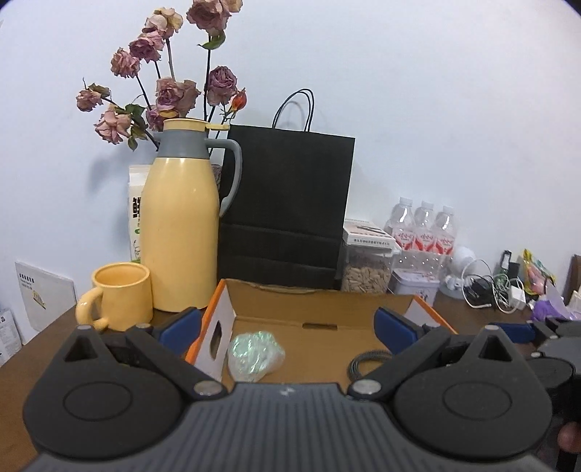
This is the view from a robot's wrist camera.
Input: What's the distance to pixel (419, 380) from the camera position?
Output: 5.8 cm
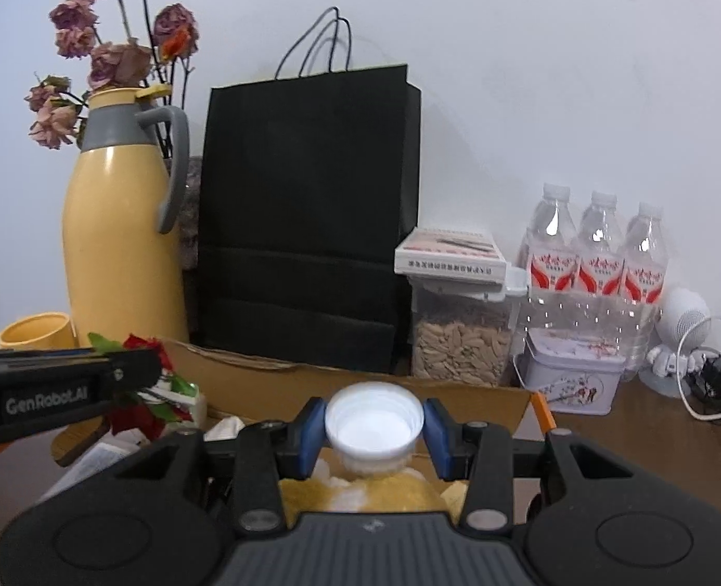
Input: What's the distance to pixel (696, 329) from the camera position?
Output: 33.8 cm
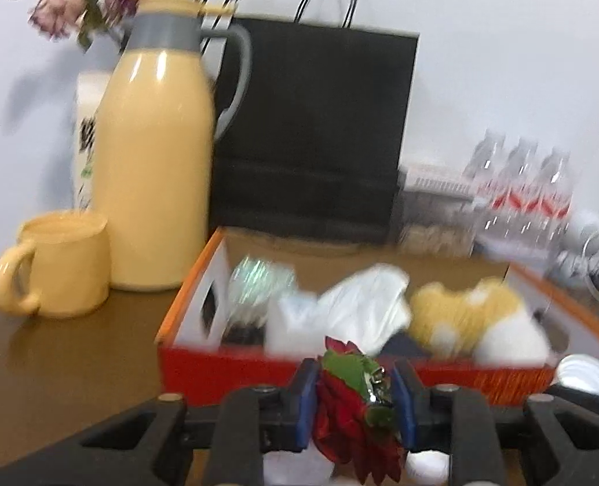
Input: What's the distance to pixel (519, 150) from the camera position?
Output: 63.3 cm
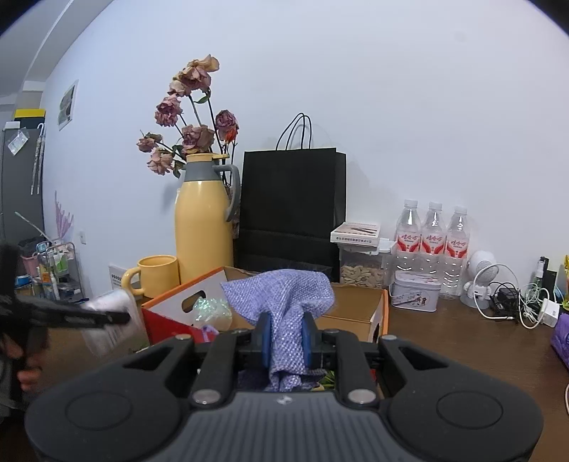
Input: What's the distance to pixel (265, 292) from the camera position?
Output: 14.4 cm
